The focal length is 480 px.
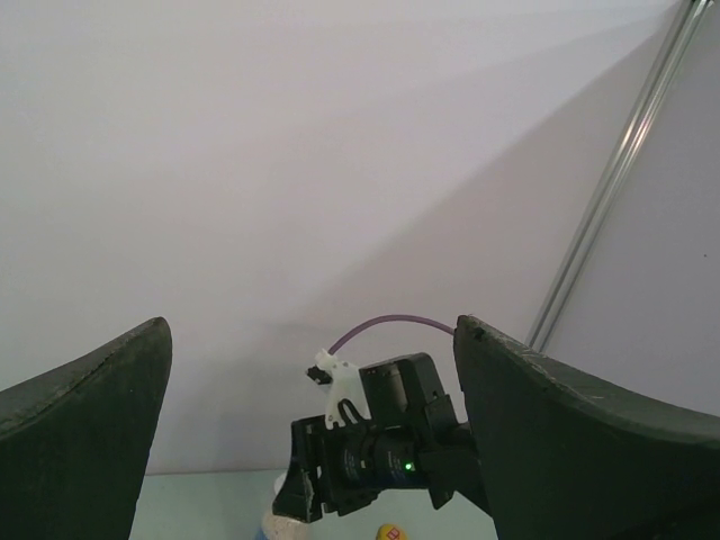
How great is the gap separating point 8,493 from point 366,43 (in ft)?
2.072

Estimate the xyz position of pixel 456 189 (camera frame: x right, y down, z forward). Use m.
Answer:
(0.147, -0.124, 0.763)

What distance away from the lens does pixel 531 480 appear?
3.96 inches

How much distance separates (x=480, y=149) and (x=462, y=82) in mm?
107

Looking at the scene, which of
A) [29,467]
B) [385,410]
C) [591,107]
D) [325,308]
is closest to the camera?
[29,467]

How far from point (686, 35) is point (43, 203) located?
3.119ft

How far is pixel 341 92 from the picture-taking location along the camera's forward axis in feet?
2.031

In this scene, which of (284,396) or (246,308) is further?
(284,396)

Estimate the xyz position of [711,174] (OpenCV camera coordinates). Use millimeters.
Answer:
(528, -144, 773)

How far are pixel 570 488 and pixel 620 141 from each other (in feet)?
3.023

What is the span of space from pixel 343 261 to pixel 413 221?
0.125 metres

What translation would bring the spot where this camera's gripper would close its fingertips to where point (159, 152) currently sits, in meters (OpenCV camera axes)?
(-0.222, -0.157, 0.403)

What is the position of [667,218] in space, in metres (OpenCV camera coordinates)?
(0.495, -0.083, 0.822)

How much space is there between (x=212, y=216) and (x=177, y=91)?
156 millimetres

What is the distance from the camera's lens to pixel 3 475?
6.3 cm

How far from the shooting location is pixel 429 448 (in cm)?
41.4

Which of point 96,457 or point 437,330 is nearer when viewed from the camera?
point 96,457

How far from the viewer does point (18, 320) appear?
55.6 centimetres

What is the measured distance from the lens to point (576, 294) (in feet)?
3.087

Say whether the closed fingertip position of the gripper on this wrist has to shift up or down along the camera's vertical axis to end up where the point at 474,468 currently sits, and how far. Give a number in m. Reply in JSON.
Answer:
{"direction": "down", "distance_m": 0.129}

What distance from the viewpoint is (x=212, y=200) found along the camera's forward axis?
603mm

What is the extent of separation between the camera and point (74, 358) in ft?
1.982

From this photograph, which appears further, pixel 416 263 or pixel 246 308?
pixel 416 263

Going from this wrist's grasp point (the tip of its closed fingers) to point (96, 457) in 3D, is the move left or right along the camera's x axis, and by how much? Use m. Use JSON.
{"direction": "left", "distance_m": 0.038}

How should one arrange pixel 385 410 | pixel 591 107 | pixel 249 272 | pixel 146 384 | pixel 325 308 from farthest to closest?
pixel 591 107 → pixel 325 308 → pixel 249 272 → pixel 385 410 → pixel 146 384

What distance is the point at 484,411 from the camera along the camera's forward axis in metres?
0.126

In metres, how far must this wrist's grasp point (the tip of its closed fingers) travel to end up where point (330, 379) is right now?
0.386
